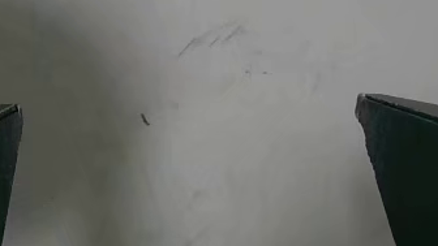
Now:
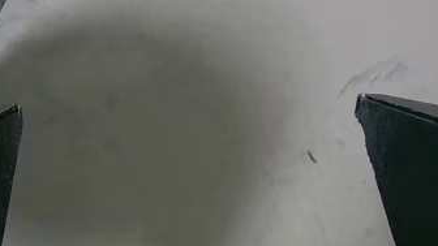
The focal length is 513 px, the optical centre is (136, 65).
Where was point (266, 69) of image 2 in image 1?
[103, 31]
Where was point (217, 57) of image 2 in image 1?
[51, 18]
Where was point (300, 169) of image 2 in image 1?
[132, 132]
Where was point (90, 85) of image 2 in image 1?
out of view
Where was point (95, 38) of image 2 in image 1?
out of view
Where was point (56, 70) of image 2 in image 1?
out of view
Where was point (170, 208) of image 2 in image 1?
out of view
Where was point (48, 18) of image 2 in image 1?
out of view
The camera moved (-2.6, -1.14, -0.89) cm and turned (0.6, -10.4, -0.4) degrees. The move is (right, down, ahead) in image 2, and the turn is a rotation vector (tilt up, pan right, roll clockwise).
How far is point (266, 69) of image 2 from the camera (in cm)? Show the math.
In image 1: (103, 31)
Lens distortion: small
Without the rotation = (103, 31) rotated by (-0.6, 10.4, 0.4) degrees = (197, 36)
Parallax in x = 197 - 266 = -69 px
Pixels from centre = 197 - 136 = 61 px
Depth = (focal length · move right - pixels from centre · move ahead) / parallax = (513 · (-2.6) - 61 · (-0.89)) / (-69) = (-1333.8 - (-54.29)) / (-69) = -1279.51 / (-69) = 18.5 cm
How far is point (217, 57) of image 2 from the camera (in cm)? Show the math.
In image 1: (51, 18)
Lens distortion: small
Without the rotation = (51, 18) rotated by (-0.6, 10.4, 0.4) degrees = (145, 24)
Parallax in x = 145 - 217 = -72 px
Pixels from centre = 145 - 136 = 9 px
Depth = (focal length · move right - pixels from centre · move ahead) / parallax = (513 · (-2.6) - 9 · (-0.89)) / (-72) = (-1333.8 - (-8.01)) / (-72) = -1325.79 / (-72) = 18.4 cm
